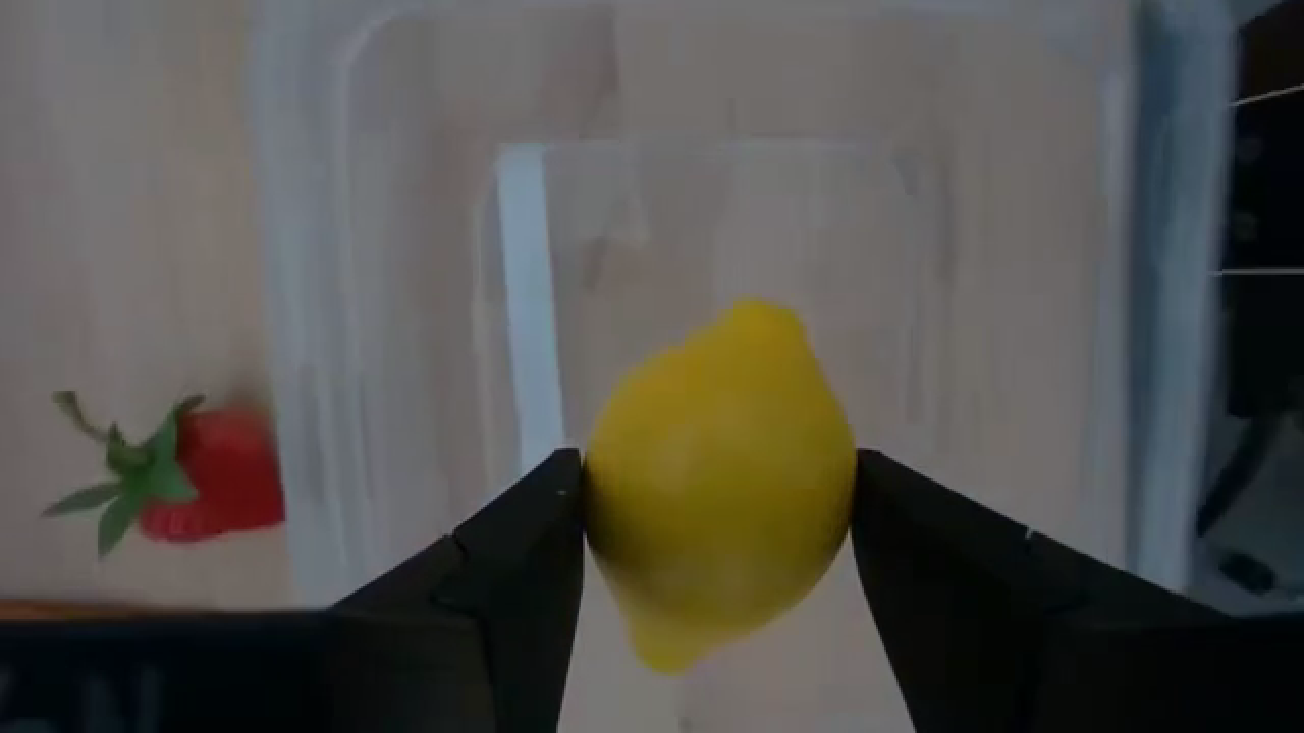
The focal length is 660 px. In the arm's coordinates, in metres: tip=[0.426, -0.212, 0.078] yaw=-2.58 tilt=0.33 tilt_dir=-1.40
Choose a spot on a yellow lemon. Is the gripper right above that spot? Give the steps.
Yellow lemon: pixel (718, 485)
Going straight down, the gripper lands at: (717, 488)
Error right in the picture ≈ -0.004 m
Error up in the picture ≈ 0.005 m
Picture right, in the arm's axes = (cos(yaw), sin(yaw)) = (cos(-2.58), sin(-2.58)) = (-0.846, -0.533)
Picture up, in the arm's axes = (-sin(yaw), cos(yaw)) = (0.533, -0.846)
Move = error right × picture right + error up × picture up = -0.004 × (-0.846, -0.533) + 0.005 × (0.533, -0.846) = (0.006, -0.002) m
Target = tip + move = (0.426, -0.212) + (0.006, -0.002) = (0.432, -0.214) m
Length of the move = √(0.006² + (-0.002)²) = 0.006 m
Lined up (within 0.02 m)? 0.006 < 0.02, so yes
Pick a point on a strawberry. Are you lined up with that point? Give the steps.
Strawberry: pixel (194, 473)
Going straight down, the gripper lands at: (717, 488)
Error right in the picture ≈ -0.109 m
Error up in the picture ≈ -0.005 m (measured parallel to the ground, though from here the point appears above the landing spot)
Picture right, in the arm's axes = (cos(yaw), sin(yaw)) = (cos(-2.58), sin(-2.58)) = (-0.846, -0.533)
Picture up, in the arm's axes = (-sin(yaw), cos(yaw)) = (0.533, -0.846)
Move = error right × picture right + error up × picture up = -0.109 × (-0.846, -0.533) + (-0.005) × (0.533, -0.846) = (0.090, 0.062) m
Target = tip + move = (0.426, -0.212) + (0.090, 0.062) = (0.516, -0.150) m
Length of the move = √(0.090² + 0.062²) = 0.109 m
Lined up (within 0.02 m)? 0.109 ≥ 0.02, so no
